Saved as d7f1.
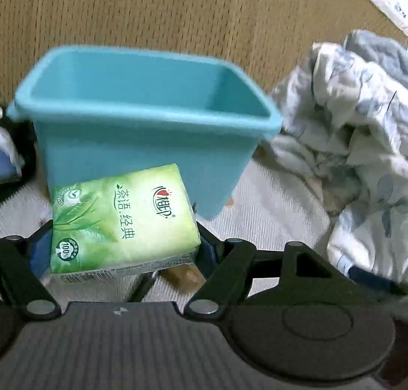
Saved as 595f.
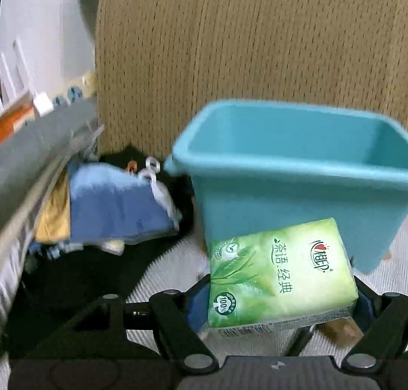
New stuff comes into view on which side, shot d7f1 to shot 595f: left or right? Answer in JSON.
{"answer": "left"}
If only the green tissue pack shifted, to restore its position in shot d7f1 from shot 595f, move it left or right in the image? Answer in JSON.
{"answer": "left"}
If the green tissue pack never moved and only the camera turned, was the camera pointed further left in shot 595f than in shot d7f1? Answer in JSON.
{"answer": "yes"}
